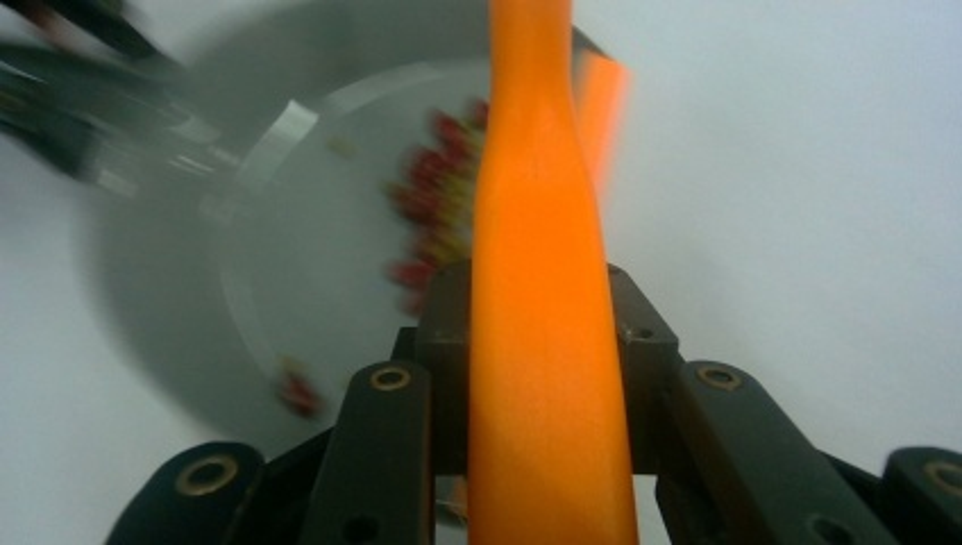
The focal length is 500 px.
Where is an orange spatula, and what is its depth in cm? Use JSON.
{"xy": [550, 466], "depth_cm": 6.6}
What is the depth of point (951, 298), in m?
0.148
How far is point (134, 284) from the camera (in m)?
0.169
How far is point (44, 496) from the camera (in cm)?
14.0
